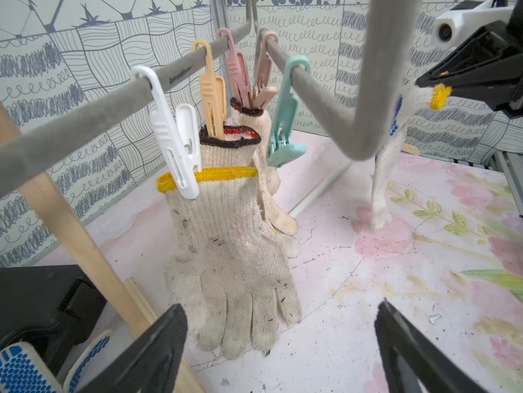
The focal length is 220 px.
Is the fingertip distance to the white peg at column 172, row 136 shorter than 0.22 m? Yes or no? yes
